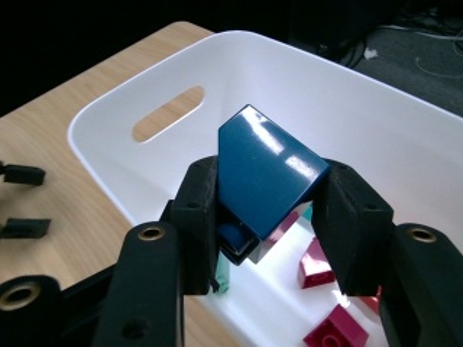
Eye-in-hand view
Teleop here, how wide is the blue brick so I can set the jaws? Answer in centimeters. About 3.4 cm
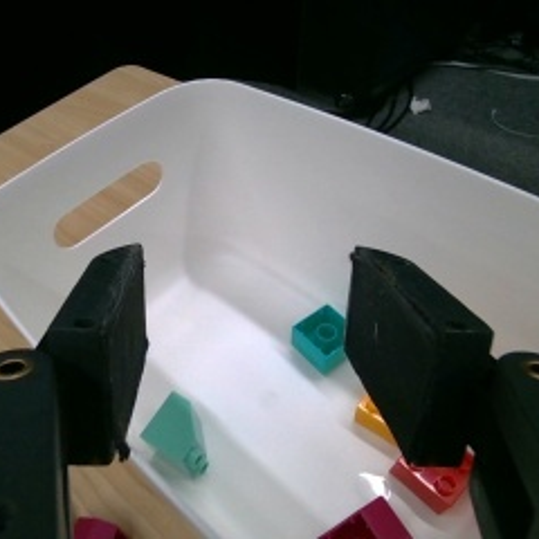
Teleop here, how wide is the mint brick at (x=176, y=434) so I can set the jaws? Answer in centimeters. About 3.9 cm
